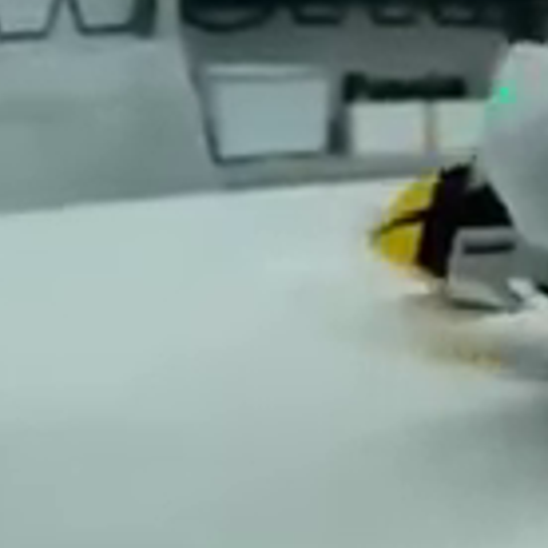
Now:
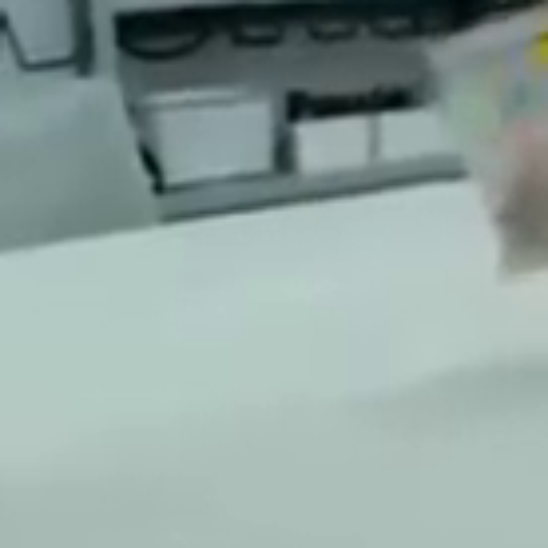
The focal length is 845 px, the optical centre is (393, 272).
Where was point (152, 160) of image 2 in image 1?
[210, 130]
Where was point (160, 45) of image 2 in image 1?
[223, 18]
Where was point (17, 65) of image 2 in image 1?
[76, 28]
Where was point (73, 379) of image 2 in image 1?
[149, 327]
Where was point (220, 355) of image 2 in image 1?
[301, 314]
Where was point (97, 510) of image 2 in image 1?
[190, 453]
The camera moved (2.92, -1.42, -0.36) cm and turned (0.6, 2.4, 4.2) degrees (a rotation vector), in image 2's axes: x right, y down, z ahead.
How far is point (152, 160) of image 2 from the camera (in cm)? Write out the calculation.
In image 1: (210, 130)
Lens distortion: too large to triangulate
Estimated depth ≈ 246.2 cm
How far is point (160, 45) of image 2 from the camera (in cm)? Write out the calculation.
In image 1: (223, 18)
Lens distortion: too large to triangulate
Estimated depth ≈ 274.4 cm
